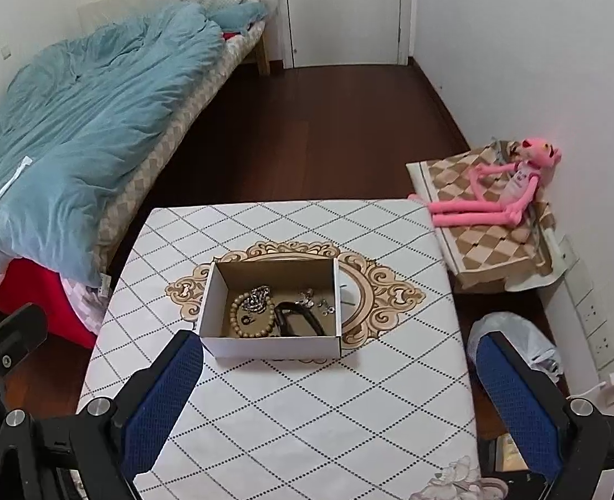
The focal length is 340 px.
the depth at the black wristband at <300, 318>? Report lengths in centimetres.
~49.3 centimetres

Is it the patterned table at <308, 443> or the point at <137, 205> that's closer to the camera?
the patterned table at <308, 443>

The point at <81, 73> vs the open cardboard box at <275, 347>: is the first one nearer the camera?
no

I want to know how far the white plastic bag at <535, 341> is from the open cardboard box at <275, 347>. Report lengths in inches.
~25.8 inches

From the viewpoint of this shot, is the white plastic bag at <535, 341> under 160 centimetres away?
yes

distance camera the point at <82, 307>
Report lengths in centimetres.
~63.0 centimetres

